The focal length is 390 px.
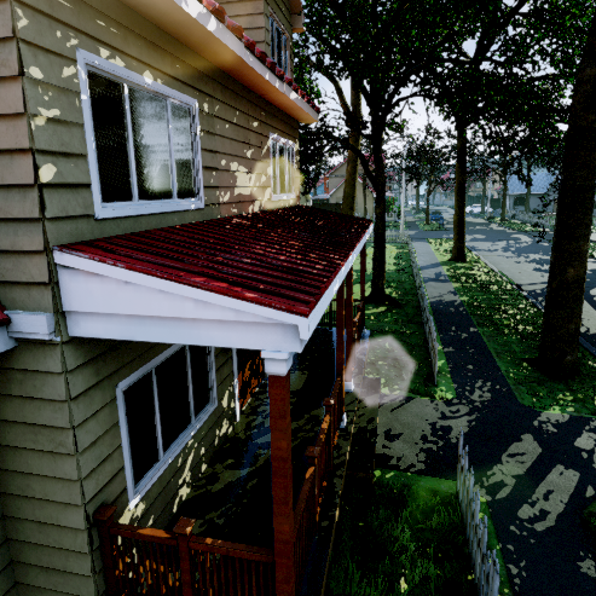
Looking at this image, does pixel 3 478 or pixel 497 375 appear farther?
pixel 497 375

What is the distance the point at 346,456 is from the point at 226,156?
4.93m

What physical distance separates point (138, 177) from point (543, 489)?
6.98 m

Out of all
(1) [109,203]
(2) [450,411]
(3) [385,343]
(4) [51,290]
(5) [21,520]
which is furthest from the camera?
(3) [385,343]

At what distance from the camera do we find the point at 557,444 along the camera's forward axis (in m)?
6.79

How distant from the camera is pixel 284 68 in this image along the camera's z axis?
863 centimetres

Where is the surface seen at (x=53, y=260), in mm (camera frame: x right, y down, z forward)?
(-1897, -310, 3129)

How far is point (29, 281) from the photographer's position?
3.17m

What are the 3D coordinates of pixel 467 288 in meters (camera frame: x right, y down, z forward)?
(7.66, -0.49, 17.02)

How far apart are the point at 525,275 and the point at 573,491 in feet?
54.1

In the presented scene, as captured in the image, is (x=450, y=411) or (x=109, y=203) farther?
(x=450, y=411)

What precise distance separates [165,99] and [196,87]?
2.36ft

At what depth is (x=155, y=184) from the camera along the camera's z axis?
4.35m

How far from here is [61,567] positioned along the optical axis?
3.97m

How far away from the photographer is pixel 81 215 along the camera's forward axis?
335cm

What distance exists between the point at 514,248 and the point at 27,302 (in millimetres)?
31153

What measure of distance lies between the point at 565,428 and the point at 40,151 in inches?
350

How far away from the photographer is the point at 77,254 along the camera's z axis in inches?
120

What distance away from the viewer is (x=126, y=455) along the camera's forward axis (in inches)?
164

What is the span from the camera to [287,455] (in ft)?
10.2

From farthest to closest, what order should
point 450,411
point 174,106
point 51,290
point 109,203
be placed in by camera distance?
point 450,411 > point 174,106 > point 109,203 > point 51,290

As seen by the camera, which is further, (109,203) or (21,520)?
(21,520)

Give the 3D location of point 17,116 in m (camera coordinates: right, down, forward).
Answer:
(-2.02, -1.33, 2.82)
